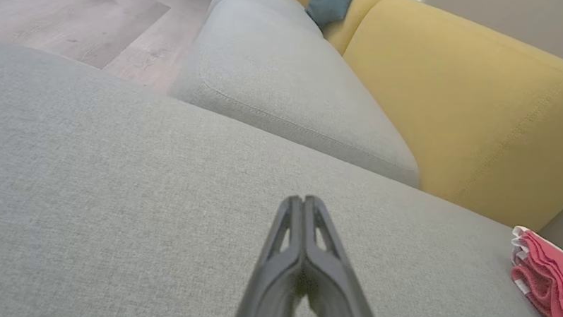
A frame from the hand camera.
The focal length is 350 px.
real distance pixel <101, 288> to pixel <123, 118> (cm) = 20.0
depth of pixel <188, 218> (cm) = 27.0
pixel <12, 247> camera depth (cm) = 20.0
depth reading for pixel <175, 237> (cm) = 25.0
